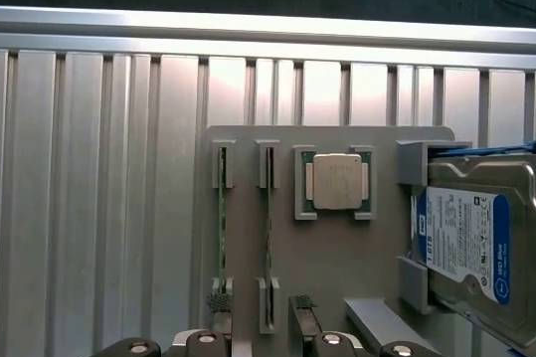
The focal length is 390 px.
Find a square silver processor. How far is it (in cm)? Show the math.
Pixel: (336, 181)
Edges: (337, 154), (337, 209)
Apparent size = 209 - 154 = 55 px
True size ≈ 4.3 cm
Depth = focal length × true size / apparent size = 390 × 4.3 / 55 = 30.5 cm
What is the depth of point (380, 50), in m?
0.331
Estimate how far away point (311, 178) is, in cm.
30.6
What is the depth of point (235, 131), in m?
0.321
